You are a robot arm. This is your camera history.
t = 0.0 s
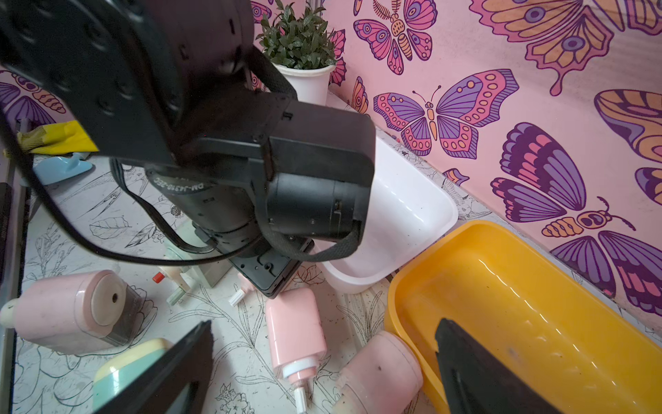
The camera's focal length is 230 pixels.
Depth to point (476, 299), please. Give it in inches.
Roughly 13.7 in.
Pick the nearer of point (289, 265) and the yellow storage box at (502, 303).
Point (289, 265).
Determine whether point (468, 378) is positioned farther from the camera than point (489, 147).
No.
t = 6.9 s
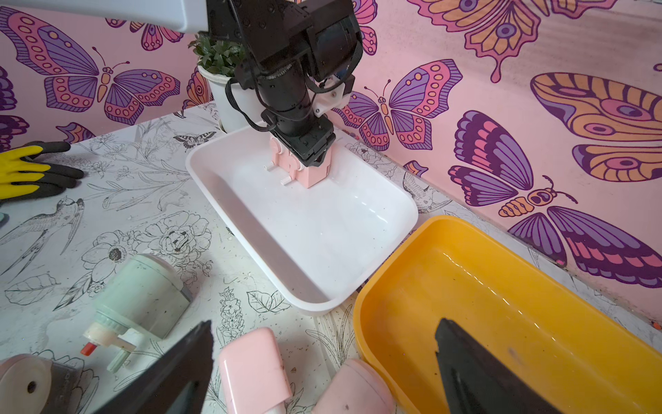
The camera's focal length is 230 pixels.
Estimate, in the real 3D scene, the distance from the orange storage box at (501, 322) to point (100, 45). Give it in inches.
Roughly 35.2 in.
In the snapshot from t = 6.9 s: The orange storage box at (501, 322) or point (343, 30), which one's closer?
Point (343, 30).
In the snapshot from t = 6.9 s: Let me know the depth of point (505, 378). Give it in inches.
Roughly 2.6 in.
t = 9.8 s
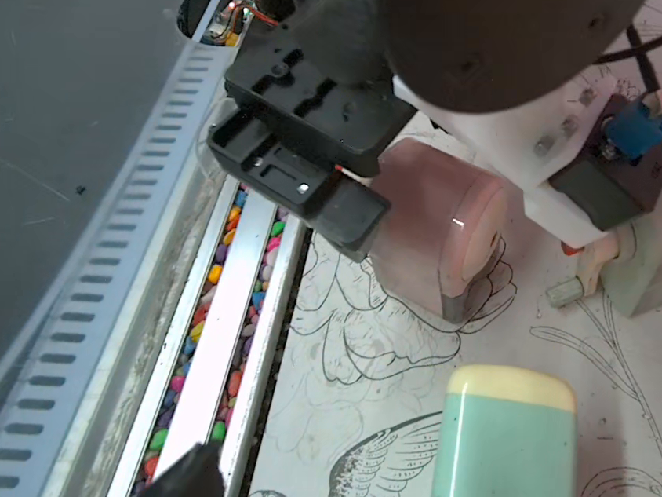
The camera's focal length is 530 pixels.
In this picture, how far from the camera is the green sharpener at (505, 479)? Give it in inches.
Roughly 7.6 in.
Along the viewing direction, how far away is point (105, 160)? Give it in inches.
Roughly 16.3 in.
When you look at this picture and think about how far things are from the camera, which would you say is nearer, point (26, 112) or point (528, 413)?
Point (528, 413).
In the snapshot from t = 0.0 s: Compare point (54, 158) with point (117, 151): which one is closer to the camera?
Point (117, 151).
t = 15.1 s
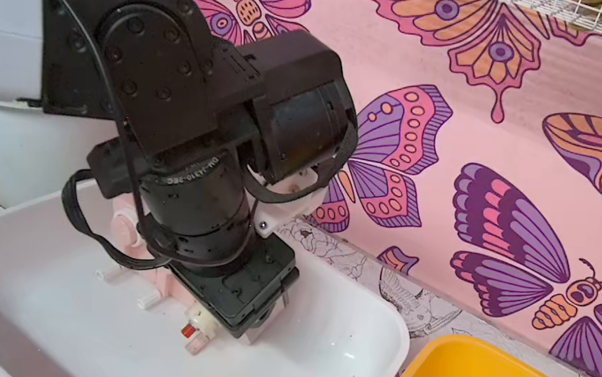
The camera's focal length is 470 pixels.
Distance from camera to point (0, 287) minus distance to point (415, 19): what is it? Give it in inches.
Roughly -2.8 in.
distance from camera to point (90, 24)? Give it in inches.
Roughly 7.8 in.
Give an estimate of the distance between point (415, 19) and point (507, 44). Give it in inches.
Roughly 4.0 in.
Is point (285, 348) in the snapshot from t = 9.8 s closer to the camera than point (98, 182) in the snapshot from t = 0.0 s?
Yes.
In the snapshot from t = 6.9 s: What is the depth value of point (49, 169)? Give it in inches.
Roughly 15.9 in.
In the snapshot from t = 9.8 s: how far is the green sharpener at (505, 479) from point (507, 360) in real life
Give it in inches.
Roughly 4.1 in.
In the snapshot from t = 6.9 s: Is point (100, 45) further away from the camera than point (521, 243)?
Yes.
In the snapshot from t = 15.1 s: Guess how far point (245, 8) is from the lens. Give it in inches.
Roughly 25.7 in.
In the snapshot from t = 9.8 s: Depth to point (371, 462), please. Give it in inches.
Roughly 11.2 in.
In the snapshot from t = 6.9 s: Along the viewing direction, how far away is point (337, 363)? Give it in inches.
Roughly 11.3 in.
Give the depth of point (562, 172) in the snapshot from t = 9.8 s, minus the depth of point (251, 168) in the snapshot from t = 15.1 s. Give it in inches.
-4.5 in.
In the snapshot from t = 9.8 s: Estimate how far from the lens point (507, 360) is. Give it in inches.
Roughly 11.4 in.
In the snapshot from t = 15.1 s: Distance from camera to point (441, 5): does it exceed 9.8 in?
Yes.
